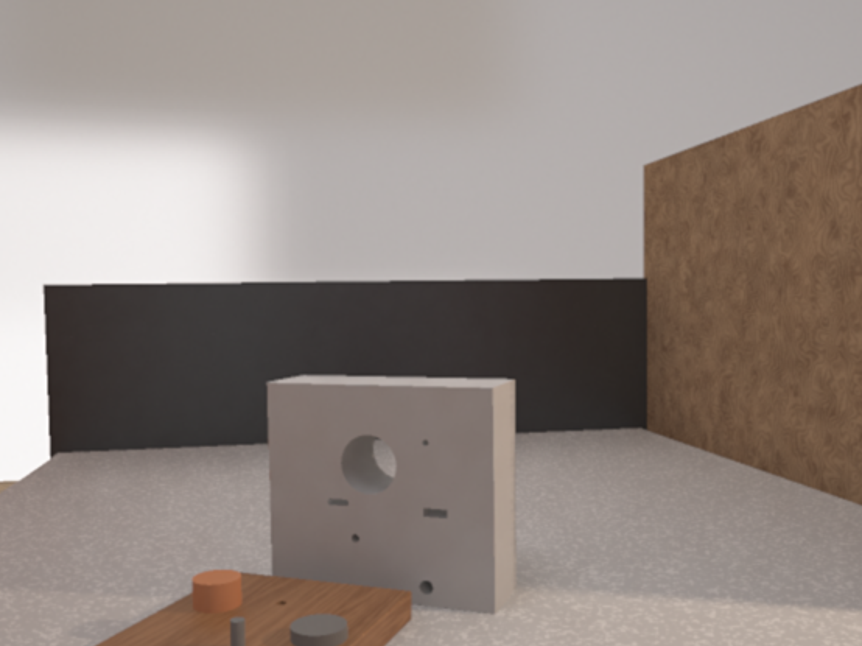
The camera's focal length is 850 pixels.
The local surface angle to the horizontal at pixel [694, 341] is 90 deg.
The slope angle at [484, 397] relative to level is 90 deg.
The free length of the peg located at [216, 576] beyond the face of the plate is 1.8 cm.
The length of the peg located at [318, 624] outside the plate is 0.8 cm.
